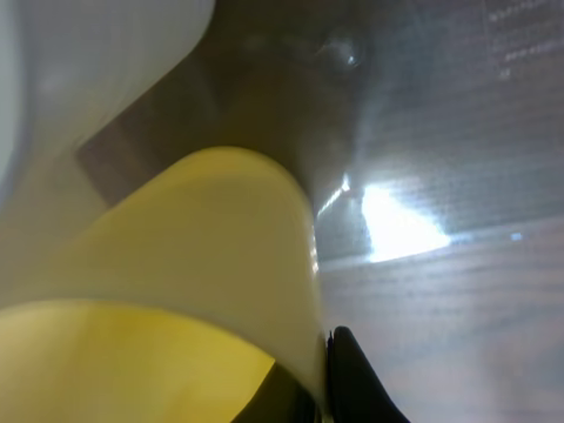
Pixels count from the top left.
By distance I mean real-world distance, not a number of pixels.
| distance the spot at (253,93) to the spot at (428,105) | 5 centimetres |
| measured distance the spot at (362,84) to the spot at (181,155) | 7 centimetres |
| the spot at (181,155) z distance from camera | 14 centimetres |
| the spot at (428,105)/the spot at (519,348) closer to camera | the spot at (428,105) |
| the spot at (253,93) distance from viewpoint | 12 centimetres |
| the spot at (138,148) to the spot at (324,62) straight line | 7 centimetres |
